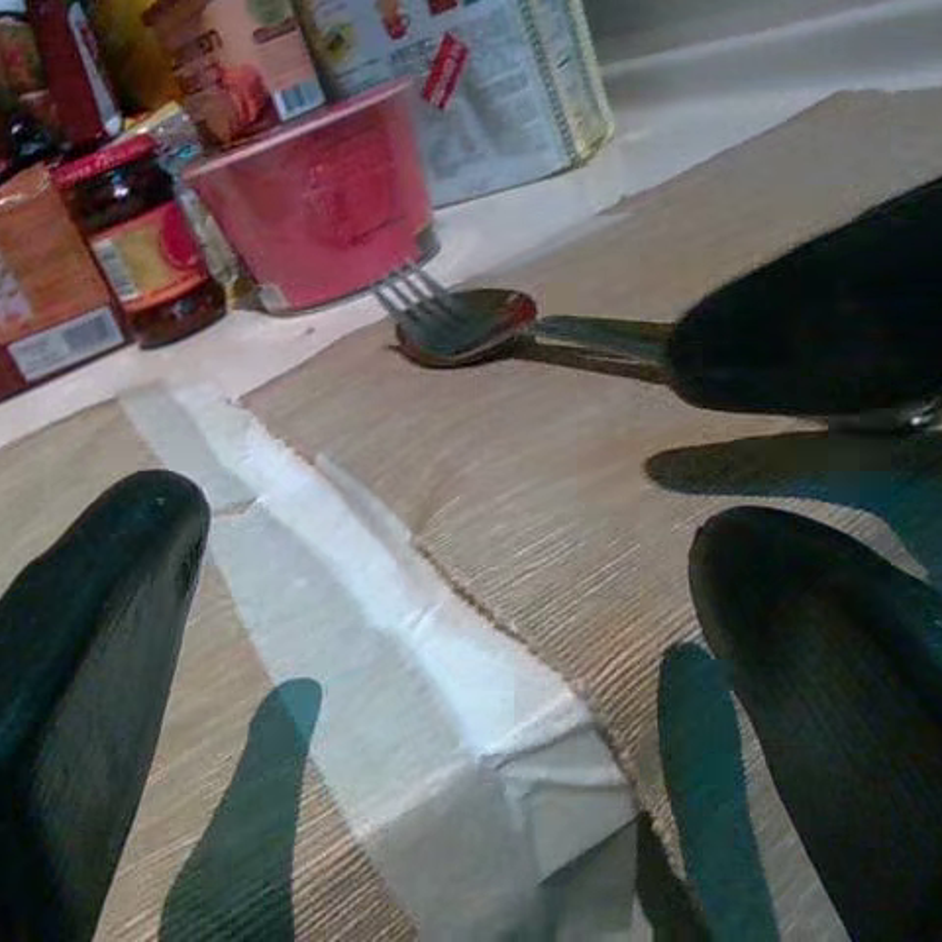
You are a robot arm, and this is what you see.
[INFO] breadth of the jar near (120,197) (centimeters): 5.4
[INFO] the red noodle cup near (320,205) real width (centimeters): 10.1
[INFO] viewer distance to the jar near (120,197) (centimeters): 42.6
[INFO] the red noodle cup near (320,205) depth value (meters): 0.375
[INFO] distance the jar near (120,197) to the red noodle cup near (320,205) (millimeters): 125
